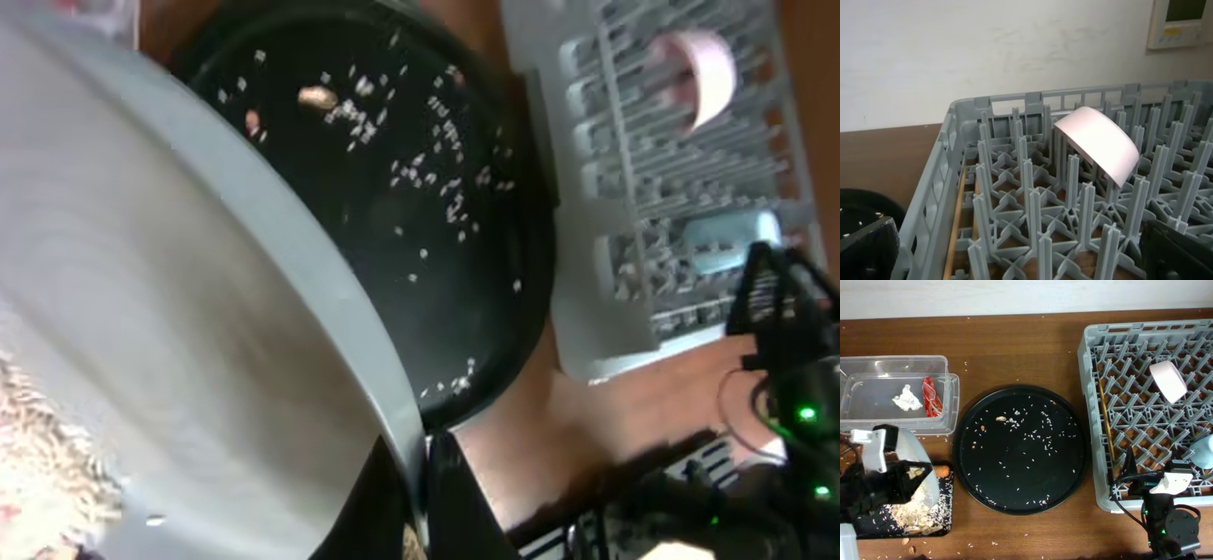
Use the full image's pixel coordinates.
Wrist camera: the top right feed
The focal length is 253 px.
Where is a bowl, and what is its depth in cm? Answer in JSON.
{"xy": [1099, 144], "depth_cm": 29.2}
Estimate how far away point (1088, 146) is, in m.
0.291
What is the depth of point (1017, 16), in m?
0.544
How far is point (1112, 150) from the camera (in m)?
0.292
